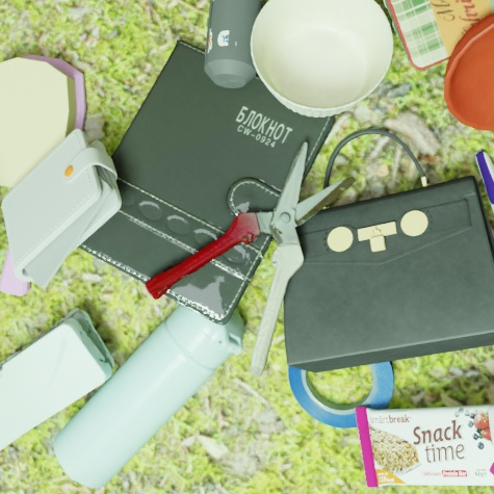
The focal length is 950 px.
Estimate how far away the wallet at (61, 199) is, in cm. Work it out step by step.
Edges: (111, 158), (8, 265)
True span across the line of sight ~ 12.6 cm
Span in the image = sqrt((111 - 8)**2 + (265 - 158)**2) = 149 px
Distance = focal length * true span / span in the image = 950 * 12.6 / 149 = 80.3 cm
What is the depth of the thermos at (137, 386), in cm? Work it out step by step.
Edges: (68, 476), (238, 310)
True span across the line of sight ~ 21.5 cm
Span in the image = sqrt((238 - 68)**2 + (476 - 310)**2) = 238 px
Distance = focal length * true span / span in the image = 950 * 21.5 / 238 = 85.8 cm
